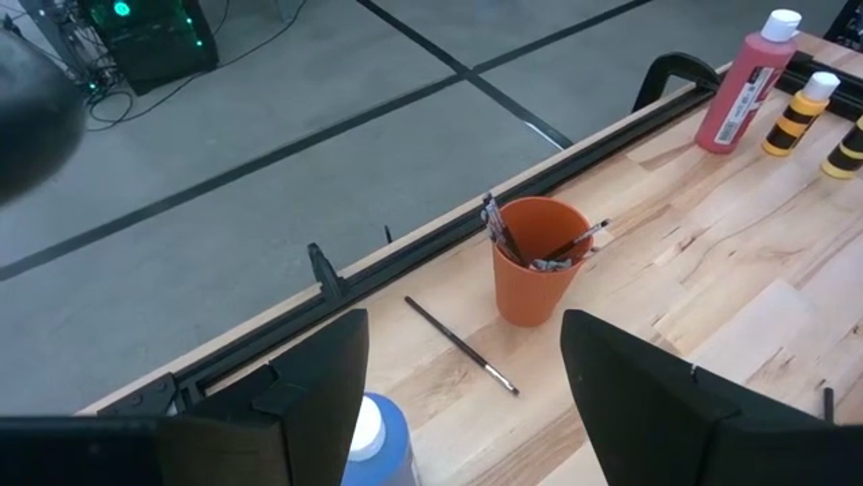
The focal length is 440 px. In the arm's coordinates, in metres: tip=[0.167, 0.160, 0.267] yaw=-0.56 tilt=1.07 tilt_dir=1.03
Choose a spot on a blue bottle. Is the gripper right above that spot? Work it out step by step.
Blue bottle: pixel (379, 466)
Where the gripper would land: below the picture
Offset right in the picture ≈ -0.045 m
Offset up in the picture ≈ 0.005 m
Picture right, in the arm's axes = (cos(yaw), sin(yaw)) = (cos(-0.56), sin(-0.56)) = (0.847, -0.531)
Picture up, in the arm's axes = (-sin(yaw), cos(yaw)) = (0.531, 0.847)
Move = offset right × picture right + offset up × picture up = -0.045 × (0.847, -0.531) + 0.005 × (0.531, 0.847) = (-0.035, 0.028) m
Goal = tip + move = (0.167, 0.160) + (-0.035, 0.028) = (0.132, 0.188) m
Distance to move = √((-0.035)² + 0.028²) = 0.045 m
Lined up (within 0.02 m)? 0.045 ≥ 0.02, so no
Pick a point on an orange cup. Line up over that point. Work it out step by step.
Orange cup: pixel (546, 223)
Where the gripper would land: below the picture
Offset right in the picture ≈ 0.080 m
Offset up in the picture ≈ 0.212 m
Picture right, in the arm's axes = (cos(yaw), sin(yaw)) = (cos(-0.56), sin(-0.56)) = (0.847, -0.531)
Picture up, in the arm's axes = (-sin(yaw), cos(yaw)) = (0.531, 0.847)
Move = offset right × picture right + offset up × picture up = 0.080 × (0.847, -0.531) + 0.212 × (0.531, 0.847) = (0.180, 0.137) m
Goal = tip + move = (0.167, 0.160) + (0.180, 0.137) = (0.347, 0.297) m
Distance to move = √(0.180² + 0.137²) = 0.226 m
Lined up before the move (within 0.02 m)? 0.226 ≥ 0.02, so no
